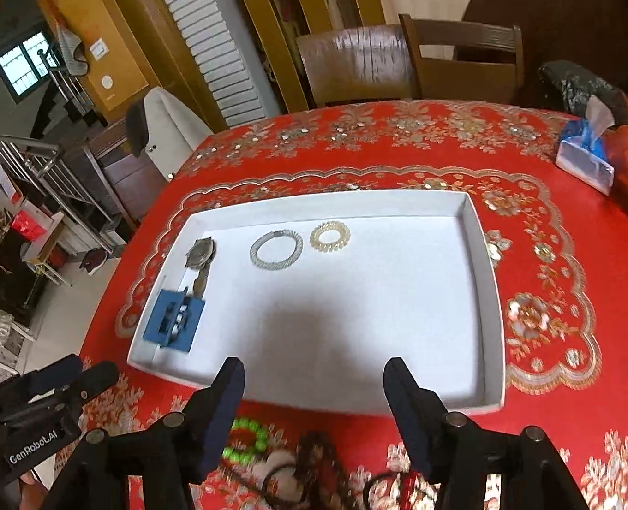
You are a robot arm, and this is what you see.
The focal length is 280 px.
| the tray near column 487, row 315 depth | 19.7 cm. |
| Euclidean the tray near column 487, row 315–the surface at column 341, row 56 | 90.9 cm. |
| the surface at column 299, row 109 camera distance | 101.4 cm. |
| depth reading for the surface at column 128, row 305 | 33.5 cm. |
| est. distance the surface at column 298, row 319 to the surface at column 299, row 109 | 99.2 cm. |
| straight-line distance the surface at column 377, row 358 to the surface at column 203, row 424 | 16.9 cm. |
